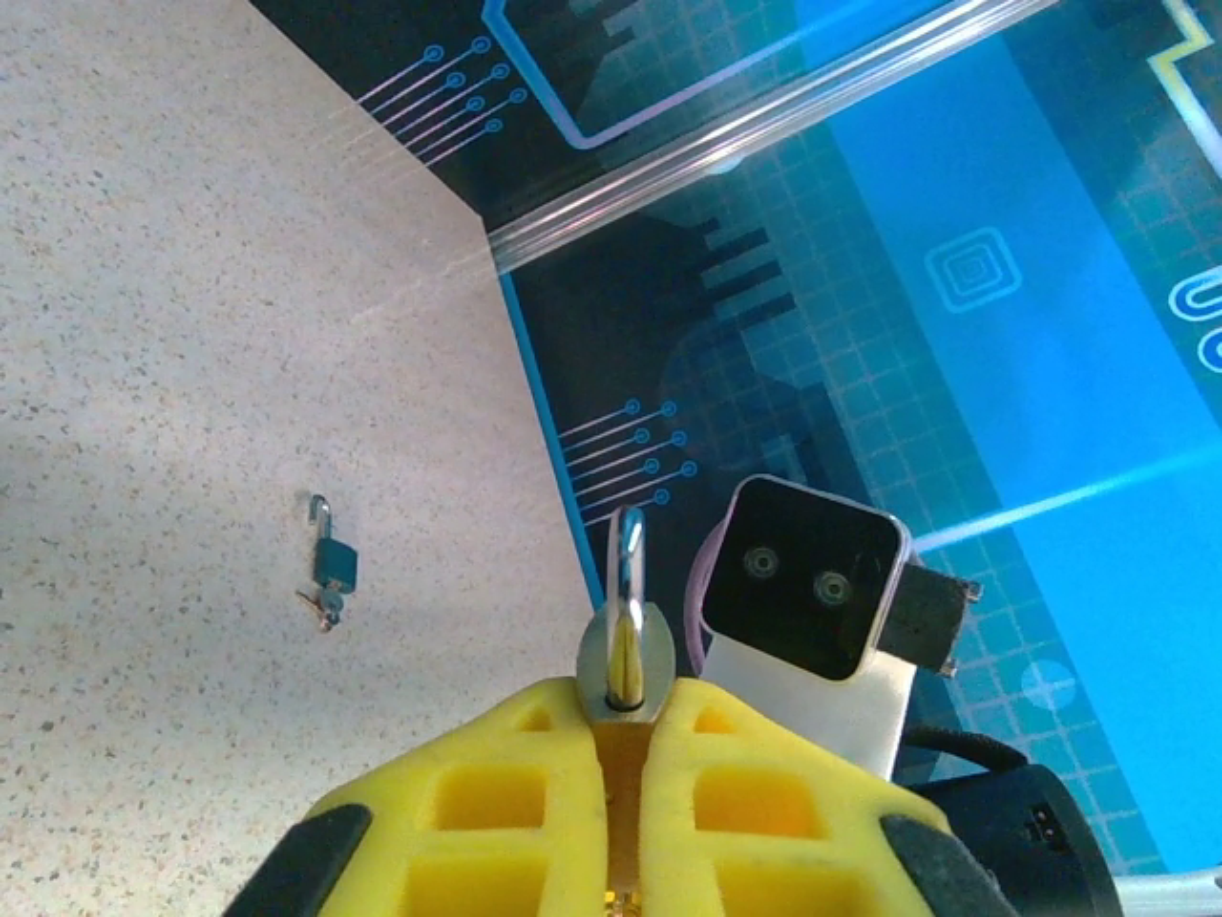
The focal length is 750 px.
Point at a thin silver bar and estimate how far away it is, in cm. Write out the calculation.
Position in the image: (625, 539)
Endpoints: (625, 507), (625, 709)
Size in pixels = 709 − 507 = 202 px
Real size ≈ 2.2 cm
Distance = focal length × real size ÷ size in pixels = 750 × 2.2 ÷ 202 = 8.2 cm
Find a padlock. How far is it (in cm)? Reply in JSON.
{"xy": [333, 554], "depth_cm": 40.6}
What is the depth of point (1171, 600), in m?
0.649
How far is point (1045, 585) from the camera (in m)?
0.685
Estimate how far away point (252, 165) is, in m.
0.487
